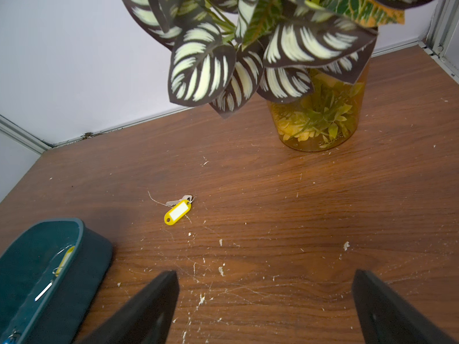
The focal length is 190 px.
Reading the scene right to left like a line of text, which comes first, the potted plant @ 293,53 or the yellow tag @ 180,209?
the potted plant
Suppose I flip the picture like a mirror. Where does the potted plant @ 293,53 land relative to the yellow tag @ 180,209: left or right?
left
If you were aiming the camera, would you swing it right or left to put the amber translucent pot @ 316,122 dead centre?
right
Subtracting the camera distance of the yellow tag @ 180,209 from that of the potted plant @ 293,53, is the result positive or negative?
negative
